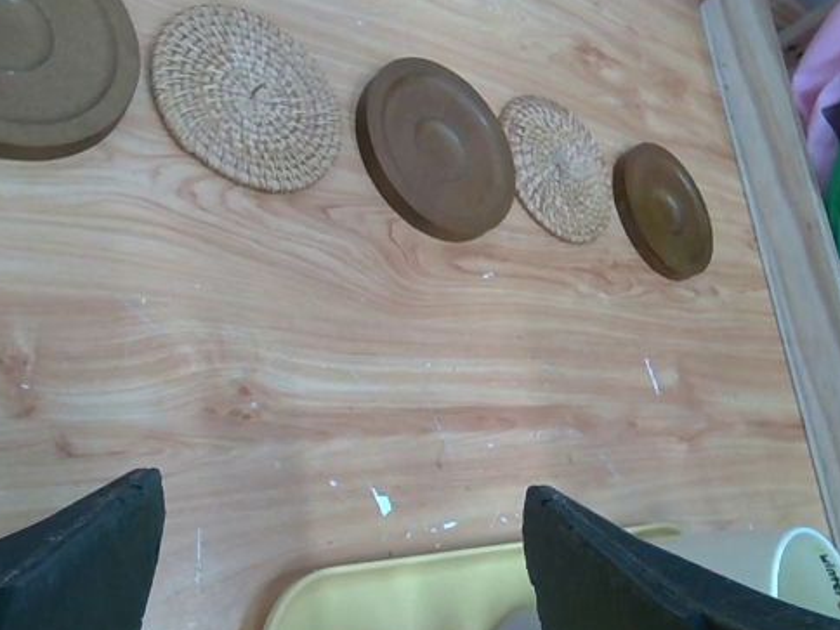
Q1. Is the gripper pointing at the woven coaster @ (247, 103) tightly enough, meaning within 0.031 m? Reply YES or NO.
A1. NO.

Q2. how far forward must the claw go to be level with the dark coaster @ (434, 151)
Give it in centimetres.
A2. 28 cm.

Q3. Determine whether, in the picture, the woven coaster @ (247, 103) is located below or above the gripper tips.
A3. Above.

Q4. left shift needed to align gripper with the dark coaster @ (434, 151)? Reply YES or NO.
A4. NO.

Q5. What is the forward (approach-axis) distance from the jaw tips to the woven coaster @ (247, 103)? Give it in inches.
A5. About 9 in.

